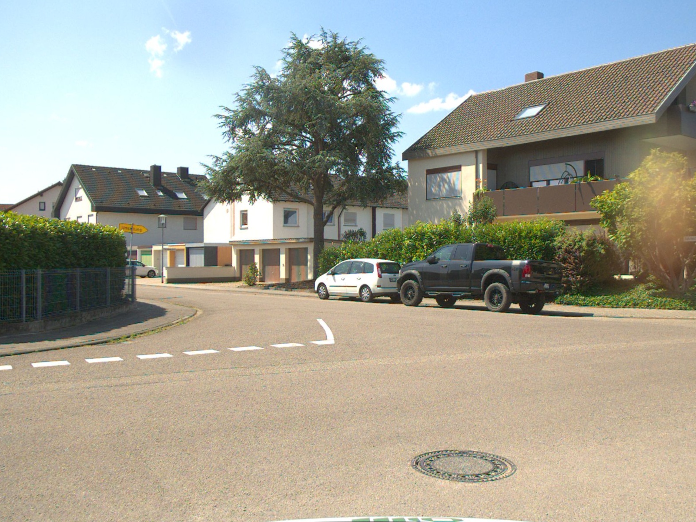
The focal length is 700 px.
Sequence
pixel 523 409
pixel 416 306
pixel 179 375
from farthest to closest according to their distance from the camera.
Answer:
pixel 416 306
pixel 179 375
pixel 523 409

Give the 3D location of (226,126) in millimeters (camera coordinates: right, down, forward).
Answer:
(-6758, -7136, 39314)

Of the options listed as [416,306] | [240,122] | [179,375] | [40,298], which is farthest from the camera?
[240,122]

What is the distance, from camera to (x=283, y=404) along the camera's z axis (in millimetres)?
6953

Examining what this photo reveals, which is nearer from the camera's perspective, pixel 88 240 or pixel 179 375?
pixel 179 375

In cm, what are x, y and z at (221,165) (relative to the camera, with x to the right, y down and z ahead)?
(-665, -477, 3712)

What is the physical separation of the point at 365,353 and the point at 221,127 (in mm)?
30704

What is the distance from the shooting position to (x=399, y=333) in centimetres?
1372

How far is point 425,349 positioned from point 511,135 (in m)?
23.1

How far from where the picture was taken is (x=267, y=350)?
1126cm

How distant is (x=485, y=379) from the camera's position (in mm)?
8173

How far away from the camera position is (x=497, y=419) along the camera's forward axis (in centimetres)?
637

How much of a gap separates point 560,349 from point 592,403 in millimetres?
4261

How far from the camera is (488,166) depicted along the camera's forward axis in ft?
112

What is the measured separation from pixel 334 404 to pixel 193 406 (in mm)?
1369

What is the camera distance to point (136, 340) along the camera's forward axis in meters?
14.7

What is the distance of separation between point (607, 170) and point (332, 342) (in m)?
21.8

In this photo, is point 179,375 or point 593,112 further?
point 593,112

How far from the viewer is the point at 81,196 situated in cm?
7213

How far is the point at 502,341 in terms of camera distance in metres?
12.3

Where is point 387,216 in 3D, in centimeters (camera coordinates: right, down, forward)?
(362, -387, 6419)

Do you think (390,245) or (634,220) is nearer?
(634,220)

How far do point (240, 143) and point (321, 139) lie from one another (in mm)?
4913
